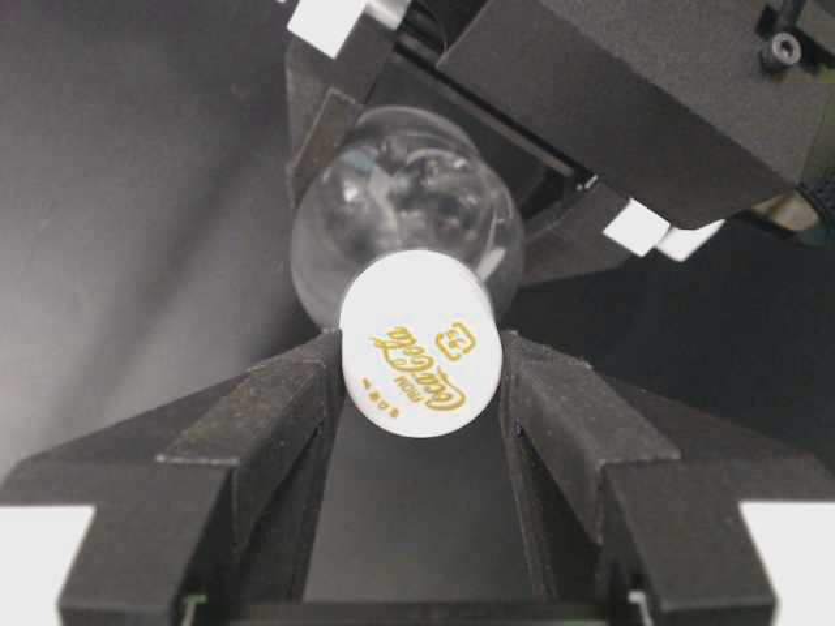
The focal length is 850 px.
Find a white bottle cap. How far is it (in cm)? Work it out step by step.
Position in the image: (420, 346)
Endpoints: (411, 251), (429, 435)
Size in the image = sqrt((429 - 411)**2 + (435 - 251)**2) = 185 px
Actual size ~ 3.8 cm
Distance = focal length * actual size / size in the image = 850 * 3.8 / 185 = 17.5 cm
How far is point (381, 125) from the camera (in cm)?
25.1
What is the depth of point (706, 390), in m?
0.388
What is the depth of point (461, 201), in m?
0.218
